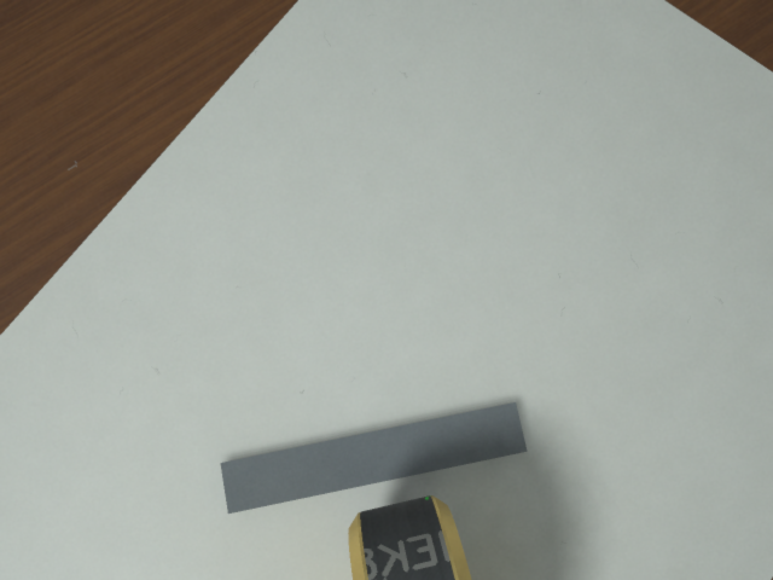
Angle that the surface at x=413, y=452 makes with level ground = 0 degrees
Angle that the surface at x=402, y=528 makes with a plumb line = 29 degrees
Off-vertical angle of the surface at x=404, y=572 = 51 degrees
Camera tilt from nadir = 11 degrees
